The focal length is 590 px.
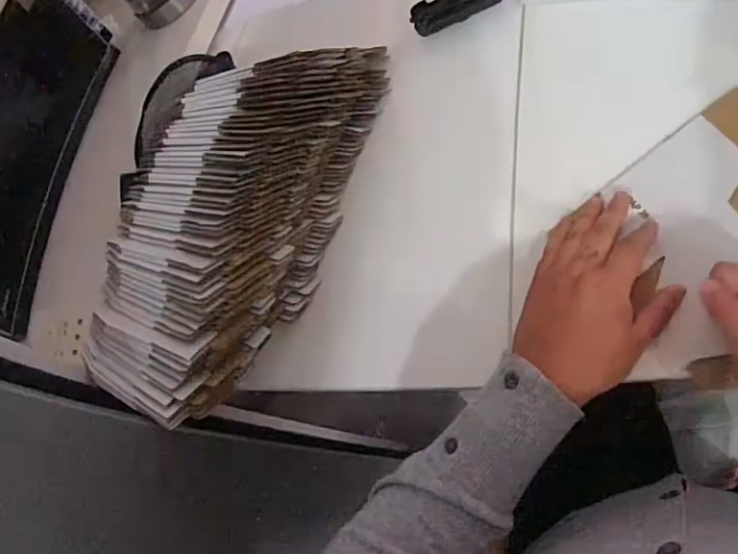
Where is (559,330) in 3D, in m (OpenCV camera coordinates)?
(0.143, 0.040, 0.427)

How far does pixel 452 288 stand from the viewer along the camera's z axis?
54.5 centimetres

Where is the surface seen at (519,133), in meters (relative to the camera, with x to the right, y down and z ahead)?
(0.147, -0.145, 0.571)

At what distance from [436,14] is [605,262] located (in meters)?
0.388

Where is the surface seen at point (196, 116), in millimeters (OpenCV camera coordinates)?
(-185, -153, 564)

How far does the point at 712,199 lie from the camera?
458mm

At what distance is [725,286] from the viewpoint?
360 millimetres

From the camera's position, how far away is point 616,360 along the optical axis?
42.3 centimetres

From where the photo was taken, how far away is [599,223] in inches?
18.62

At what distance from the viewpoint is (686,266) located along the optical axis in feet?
1.472

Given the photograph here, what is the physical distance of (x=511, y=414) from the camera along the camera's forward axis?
1.365ft

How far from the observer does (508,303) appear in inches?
20.38

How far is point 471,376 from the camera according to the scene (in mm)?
503
